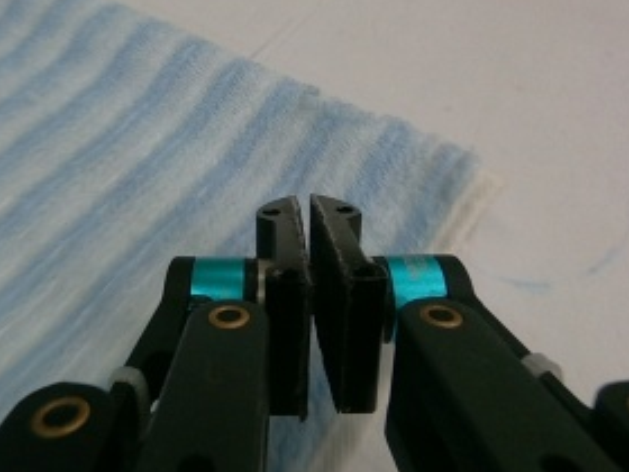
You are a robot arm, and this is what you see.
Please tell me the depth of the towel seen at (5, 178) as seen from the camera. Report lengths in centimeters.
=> about 13.9 centimeters
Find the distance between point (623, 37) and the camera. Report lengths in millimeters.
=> about 207 millimeters
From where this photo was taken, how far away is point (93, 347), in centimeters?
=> about 11.5 centimeters
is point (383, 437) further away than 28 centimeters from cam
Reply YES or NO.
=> NO
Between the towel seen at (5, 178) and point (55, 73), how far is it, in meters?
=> about 0.051 meters
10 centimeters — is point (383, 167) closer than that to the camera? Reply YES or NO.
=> NO
